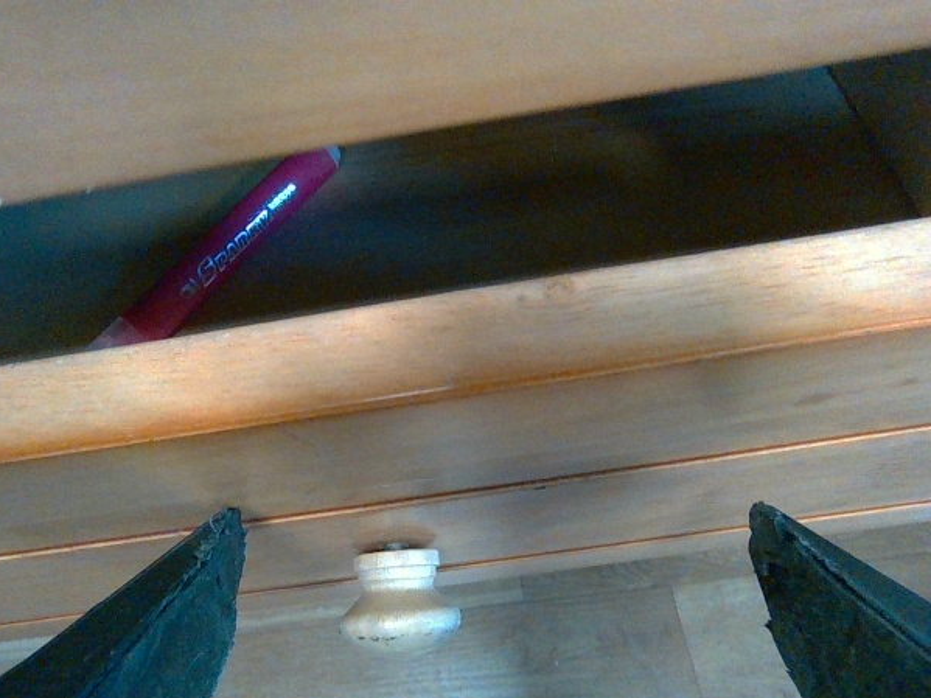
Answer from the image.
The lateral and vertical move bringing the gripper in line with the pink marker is 0.081 m left and 0.002 m up.
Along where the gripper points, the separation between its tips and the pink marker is 0.131 m.
